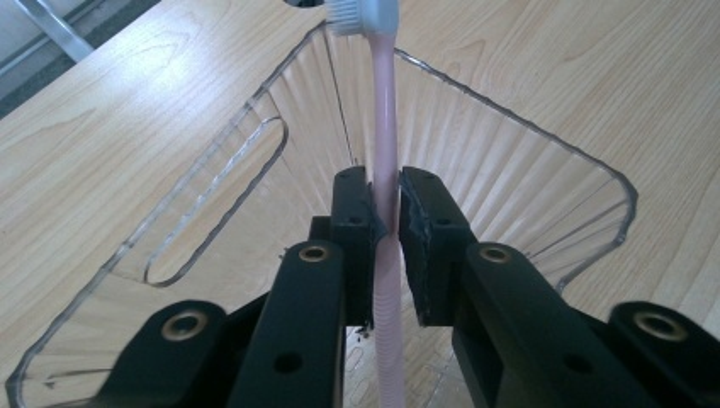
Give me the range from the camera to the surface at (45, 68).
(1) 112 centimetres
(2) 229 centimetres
(1) 112 centimetres
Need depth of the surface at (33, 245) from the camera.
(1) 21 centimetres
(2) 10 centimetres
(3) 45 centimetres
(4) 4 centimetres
(1) 21 centimetres
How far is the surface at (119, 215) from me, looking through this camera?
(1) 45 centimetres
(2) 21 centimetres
(2) 21 centimetres
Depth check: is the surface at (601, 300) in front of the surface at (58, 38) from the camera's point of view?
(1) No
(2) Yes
(2) Yes
